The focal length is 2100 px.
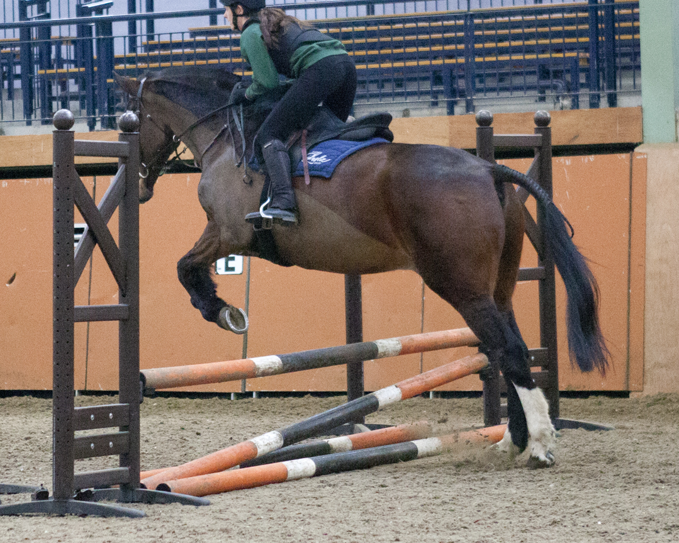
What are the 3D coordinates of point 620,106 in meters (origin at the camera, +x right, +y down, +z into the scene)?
(2.65, -1.56, 19.75)

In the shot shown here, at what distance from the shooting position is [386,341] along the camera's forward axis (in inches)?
426

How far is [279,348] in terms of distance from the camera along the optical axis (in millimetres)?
17273

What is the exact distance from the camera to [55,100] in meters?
20.3

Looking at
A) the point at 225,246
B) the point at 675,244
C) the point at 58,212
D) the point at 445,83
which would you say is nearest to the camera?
the point at 58,212

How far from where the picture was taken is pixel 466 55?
58.0 feet

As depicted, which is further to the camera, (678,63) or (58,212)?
(678,63)

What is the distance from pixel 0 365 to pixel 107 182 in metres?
1.86

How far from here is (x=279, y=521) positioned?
326 inches

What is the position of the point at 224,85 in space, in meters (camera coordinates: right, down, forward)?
(-0.64, -1.03, 11.56)

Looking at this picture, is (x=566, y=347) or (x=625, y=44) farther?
(x=625, y=44)

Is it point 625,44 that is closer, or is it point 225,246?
point 225,246

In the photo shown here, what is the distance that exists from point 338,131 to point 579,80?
8.74 m

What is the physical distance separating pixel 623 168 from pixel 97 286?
480cm

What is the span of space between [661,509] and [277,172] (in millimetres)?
2732

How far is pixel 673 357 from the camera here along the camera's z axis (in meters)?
15.5

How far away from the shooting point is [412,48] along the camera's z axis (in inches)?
785

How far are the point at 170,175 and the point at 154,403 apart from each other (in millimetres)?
2010

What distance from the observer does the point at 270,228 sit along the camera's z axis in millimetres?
10275

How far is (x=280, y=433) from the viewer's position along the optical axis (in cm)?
997

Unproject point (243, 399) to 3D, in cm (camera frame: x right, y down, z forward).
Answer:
(-79, 105, 1731)

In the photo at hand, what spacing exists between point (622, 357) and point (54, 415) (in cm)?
796

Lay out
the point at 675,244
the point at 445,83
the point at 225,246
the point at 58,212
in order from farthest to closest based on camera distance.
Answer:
1. the point at 445,83
2. the point at 675,244
3. the point at 225,246
4. the point at 58,212
